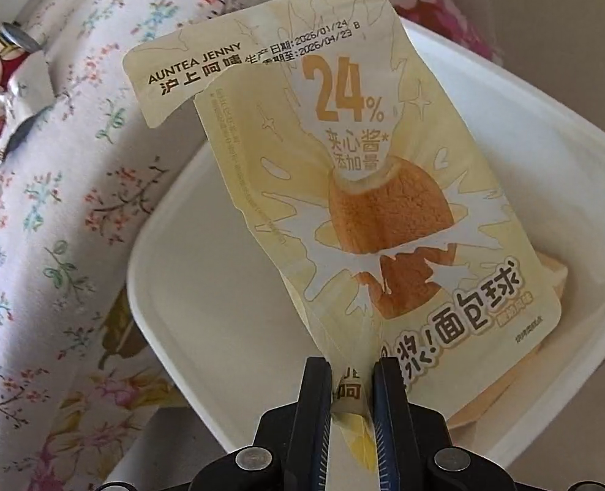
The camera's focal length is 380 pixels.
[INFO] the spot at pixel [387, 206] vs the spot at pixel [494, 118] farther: the spot at pixel [494, 118]
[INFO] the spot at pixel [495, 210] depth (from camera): 5 inches
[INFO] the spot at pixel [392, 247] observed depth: 5 inches
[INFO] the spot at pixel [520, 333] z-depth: 5 inches
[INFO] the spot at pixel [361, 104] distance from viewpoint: 5 inches
